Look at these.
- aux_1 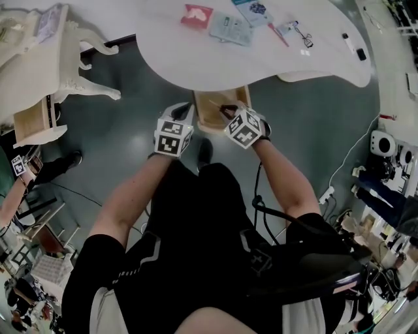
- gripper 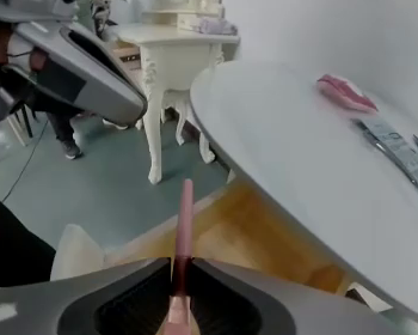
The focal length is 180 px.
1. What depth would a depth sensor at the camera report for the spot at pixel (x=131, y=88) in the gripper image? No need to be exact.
0.13 m
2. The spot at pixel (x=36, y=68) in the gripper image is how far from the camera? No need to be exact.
0.08 m
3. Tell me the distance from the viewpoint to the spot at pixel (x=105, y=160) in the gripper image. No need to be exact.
1.17 m
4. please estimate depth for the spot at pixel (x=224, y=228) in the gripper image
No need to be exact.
0.33 m
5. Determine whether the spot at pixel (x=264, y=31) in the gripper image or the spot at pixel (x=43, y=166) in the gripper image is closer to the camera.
The spot at pixel (x=264, y=31) in the gripper image
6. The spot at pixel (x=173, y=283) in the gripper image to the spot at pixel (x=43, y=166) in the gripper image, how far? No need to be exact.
1.59 m
